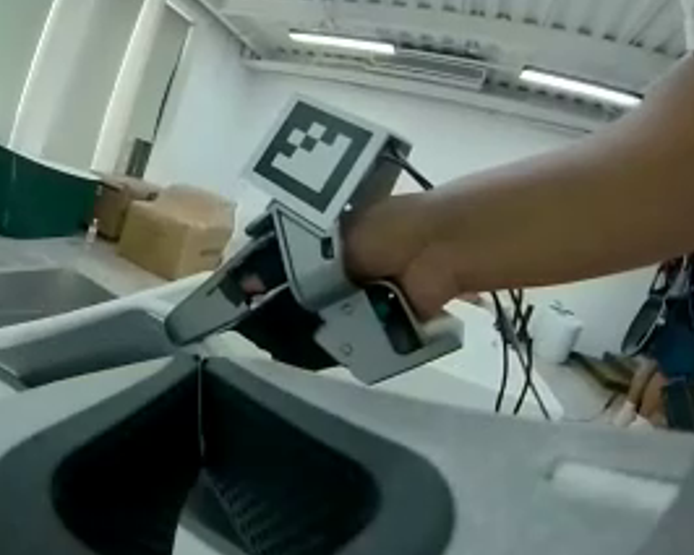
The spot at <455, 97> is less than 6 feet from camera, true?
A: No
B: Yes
A: No
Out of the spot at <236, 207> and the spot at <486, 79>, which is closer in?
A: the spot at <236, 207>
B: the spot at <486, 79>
A: the spot at <236, 207>
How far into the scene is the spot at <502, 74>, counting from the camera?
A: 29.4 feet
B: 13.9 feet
B: 13.9 feet
